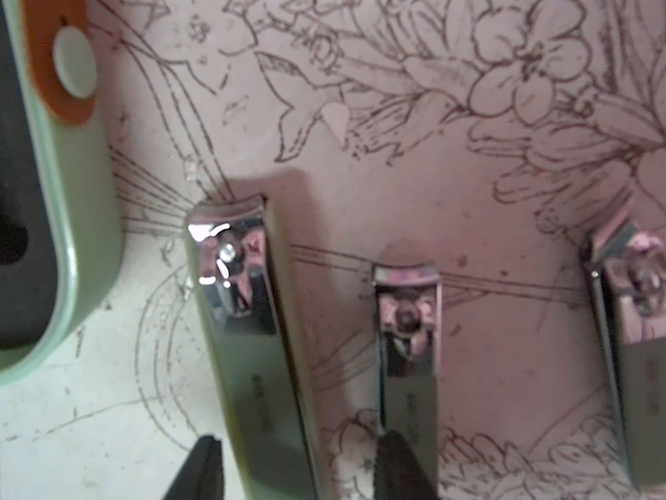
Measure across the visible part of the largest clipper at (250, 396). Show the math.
Actual size ≈ 1.7 cm
Edge pixels: (221, 403), (303, 385)
Size in pixels = √((303 − 221)² + (403 − 385)²) = 84 px
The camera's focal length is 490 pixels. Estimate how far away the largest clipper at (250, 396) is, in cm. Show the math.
Distance = focal length × actual size / size in pixels = 490 × 1.7 / 84 = 9.9 cm
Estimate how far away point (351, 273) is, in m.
0.101
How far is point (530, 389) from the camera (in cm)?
10.2
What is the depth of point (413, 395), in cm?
9.3
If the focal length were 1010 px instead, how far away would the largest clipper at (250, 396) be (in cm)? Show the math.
Distance = focal length × actual size / size in pixels = 1010 × 1.7 / 84 = 20.4 cm
